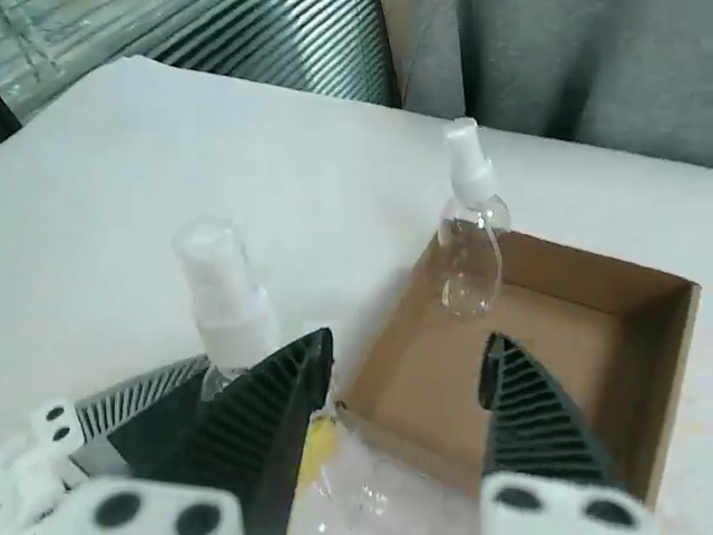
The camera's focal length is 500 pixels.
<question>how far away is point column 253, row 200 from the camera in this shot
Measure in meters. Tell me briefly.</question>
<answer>0.464 m, roughly.</answer>
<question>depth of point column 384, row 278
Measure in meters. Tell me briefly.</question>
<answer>0.384 m.</answer>
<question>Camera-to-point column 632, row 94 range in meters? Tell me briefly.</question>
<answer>About 0.402 m.</answer>
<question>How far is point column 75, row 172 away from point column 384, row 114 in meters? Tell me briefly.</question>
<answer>Looks like 0.333 m.</answer>
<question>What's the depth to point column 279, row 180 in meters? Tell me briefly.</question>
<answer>That's 0.477 m.</answer>
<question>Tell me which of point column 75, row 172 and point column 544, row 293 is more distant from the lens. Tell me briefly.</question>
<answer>Point column 75, row 172 is the more distant one.</answer>
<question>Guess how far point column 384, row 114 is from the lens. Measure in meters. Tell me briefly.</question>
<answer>About 0.515 m from the camera.</answer>
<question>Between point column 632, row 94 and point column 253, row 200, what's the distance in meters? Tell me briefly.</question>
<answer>~0.331 m</answer>
